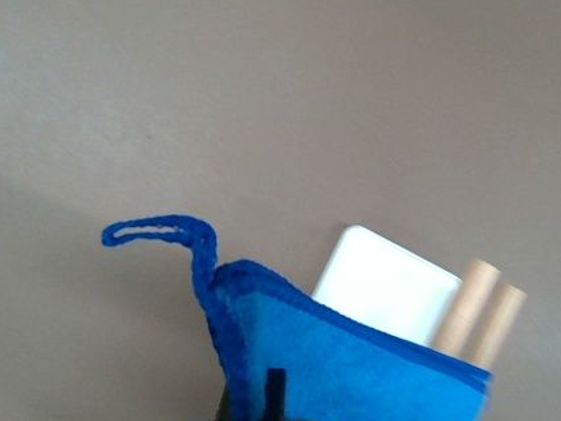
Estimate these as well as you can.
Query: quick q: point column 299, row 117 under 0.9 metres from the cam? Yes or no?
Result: yes
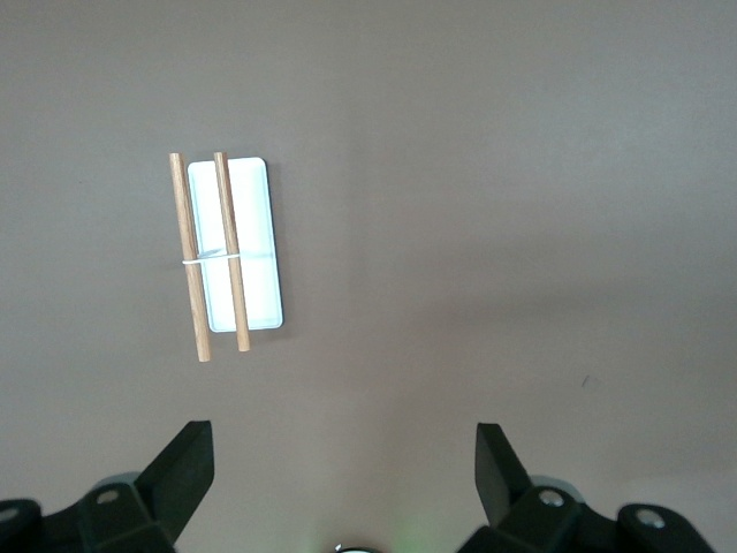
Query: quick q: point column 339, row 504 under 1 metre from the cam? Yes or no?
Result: yes
